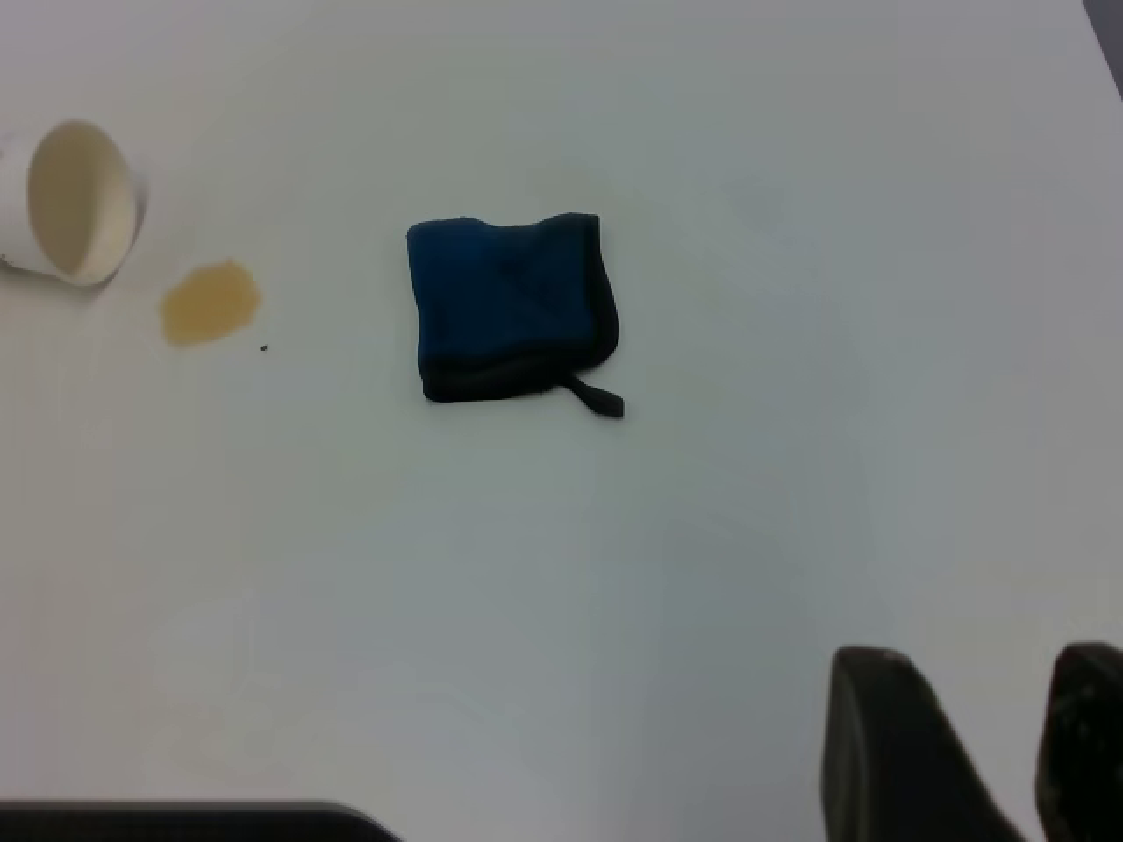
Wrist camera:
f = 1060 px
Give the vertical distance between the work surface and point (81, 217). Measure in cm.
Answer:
2.3
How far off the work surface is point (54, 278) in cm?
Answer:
0.0
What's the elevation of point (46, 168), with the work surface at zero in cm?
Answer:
6.8
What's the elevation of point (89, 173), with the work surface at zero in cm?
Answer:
4.0
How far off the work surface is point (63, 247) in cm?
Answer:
2.4
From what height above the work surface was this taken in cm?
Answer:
45.4
